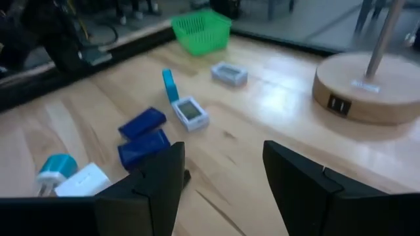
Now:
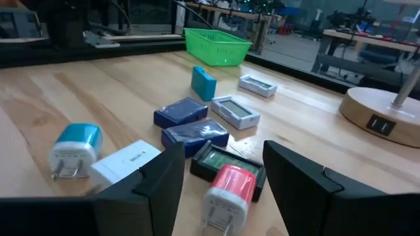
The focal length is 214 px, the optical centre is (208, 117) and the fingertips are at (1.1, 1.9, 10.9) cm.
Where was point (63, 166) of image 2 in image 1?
[46, 187]
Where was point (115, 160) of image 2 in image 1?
[69, 183]
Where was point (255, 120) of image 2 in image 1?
[204, 121]
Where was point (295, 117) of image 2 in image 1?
[255, 106]
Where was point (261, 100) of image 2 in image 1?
[229, 91]
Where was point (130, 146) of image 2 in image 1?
[83, 169]
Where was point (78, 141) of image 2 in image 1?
[52, 171]
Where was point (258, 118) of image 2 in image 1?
[207, 118]
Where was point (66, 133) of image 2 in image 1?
[48, 163]
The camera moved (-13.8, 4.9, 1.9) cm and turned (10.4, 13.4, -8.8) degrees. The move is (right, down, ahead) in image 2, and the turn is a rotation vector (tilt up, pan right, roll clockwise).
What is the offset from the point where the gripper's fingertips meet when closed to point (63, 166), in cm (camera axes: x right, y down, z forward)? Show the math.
Match in image 1: (46, 187)
Lens distortion: small
With the camera's turn undone = (46, 187) rotated by (-10.4, -13.4, 8.8) degrees = (-89, 219)
Parallax in x = -89 − 63 = -152 px
Pixels from centre = -89 − 208 = -297 px
Depth = (focal length × move right − pixels from centre × move ahead) / parallax = (214 × (-13.8) − (-297) × 1.9) / (-152) = (-2953.2 − (-564.3)) / (-152) = -2388.9 / (-152) = 15.7 cm
Right of the camera = (x − centre x) × depth / focal length = (63 − 208) × 15.7 / 214 = -10.6 cm
Down from the camera = (y − centre y) × depth / focal length = (166 − 117) × 15.7 / 214 = 3.6 cm
From the fingertips = (right, down, depth) − fingertips = (-10.6, 3.6, 15.7) − (1.1, 1.9, 10.9) = (-11.7, 1.7, 4.8) cm
Between the fingers? no
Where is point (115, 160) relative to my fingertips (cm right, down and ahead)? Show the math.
Match in image 1: (69, 183)
Lens distortion: small
With the camera's turn undone = (69, 183) rotated by (-10.4, -13.4, 8.8) degrees = (-49, 216)
Parallax in x = -49 − 115 = -164 px
Pixels from centre = -49 − 208 = -257 px
Depth = (focal length × move right − pixels from centre × move ahead) / parallax = (214 × (-13.8) − (-257) × 1.9) / (-164) = (-2953.2 − (-488.3)) / (-164) = -2464.9 / (-164) = 15.0 cm
Right of the camera = (x − centre x) × depth / focal length = (115 − 208) × 15.0 / 214 = -6.5 cm
Down from the camera = (y − centre y) × depth / focal length = (160 − 117) × 15.0 / 214 = 3.0 cm
From the fingertips = (right, down, depth) − fingertips = (-6.5, 3.0, 15.0) − (1.1, 1.9, 10.9) = (-7.6, 1.1, 4.1) cm
Between the fingers? no
